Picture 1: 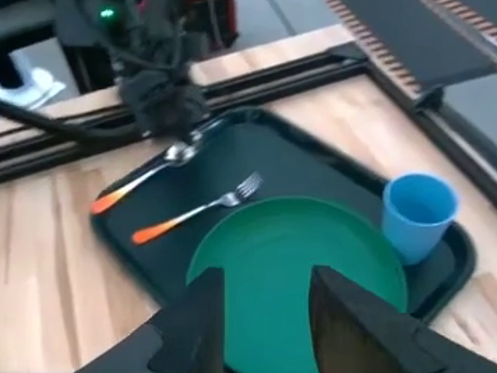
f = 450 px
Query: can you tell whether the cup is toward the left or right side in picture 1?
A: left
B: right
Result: B
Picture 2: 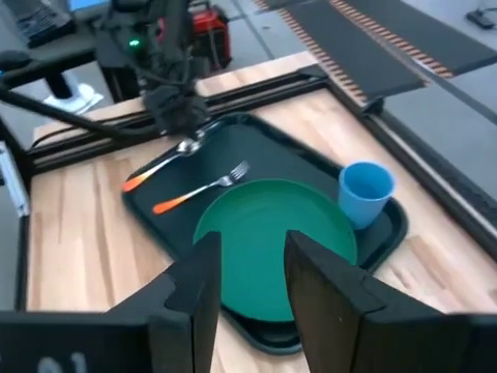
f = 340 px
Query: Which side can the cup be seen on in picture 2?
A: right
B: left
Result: A
